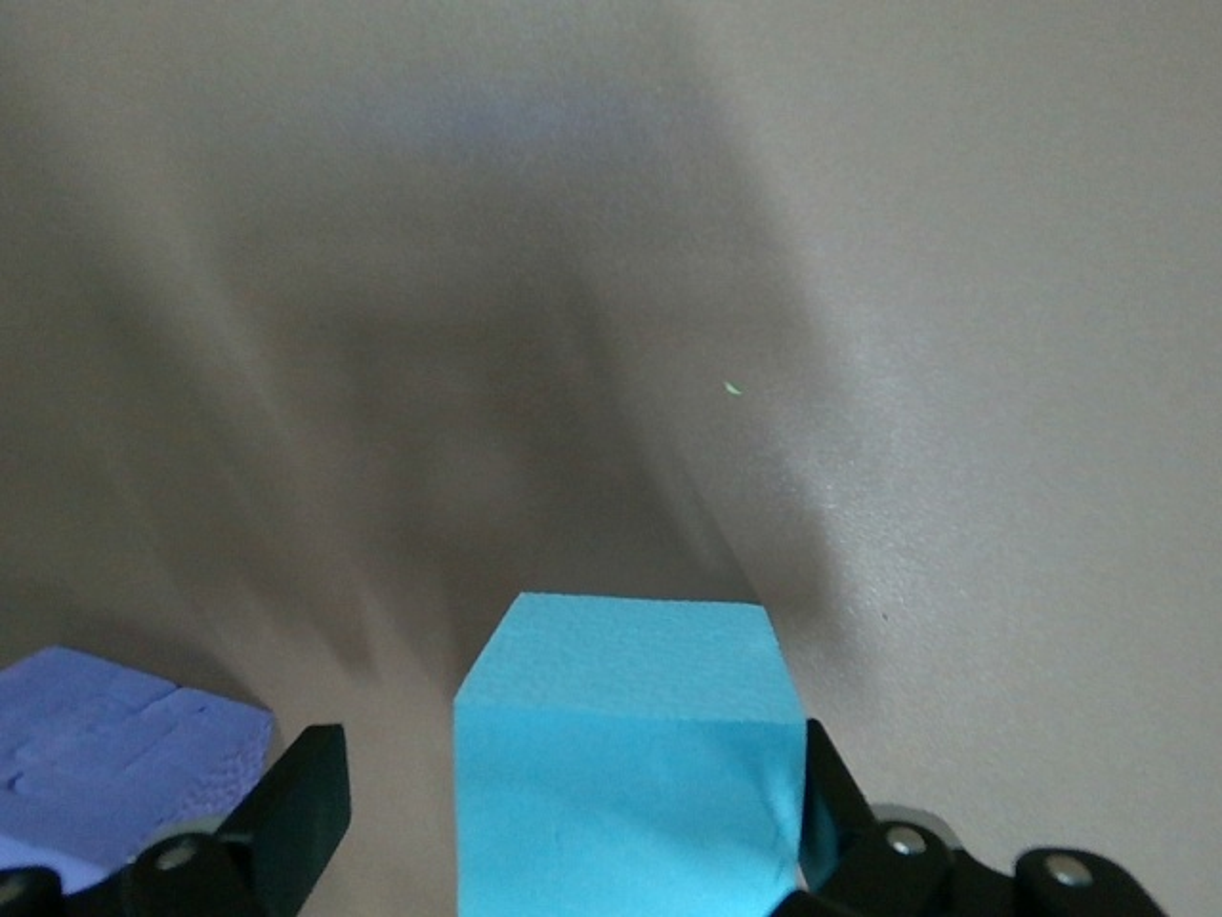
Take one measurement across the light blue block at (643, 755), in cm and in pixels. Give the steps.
Actual span ≈ 5.6 cm
Endpoints: (455, 755), (802, 755)
Span in pixels = 802 - 455 = 347 px
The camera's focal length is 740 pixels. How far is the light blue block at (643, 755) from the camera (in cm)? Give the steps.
Depth = focal length * actual span / span in pixels = 740 * 5.6 / 347 = 11.9 cm
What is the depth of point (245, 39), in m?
0.164
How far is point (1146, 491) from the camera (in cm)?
16.3
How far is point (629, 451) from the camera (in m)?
0.171
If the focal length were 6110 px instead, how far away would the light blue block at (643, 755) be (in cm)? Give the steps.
Depth = focal length * actual span / span in pixels = 6110 * 5.6 / 347 = 98.6 cm
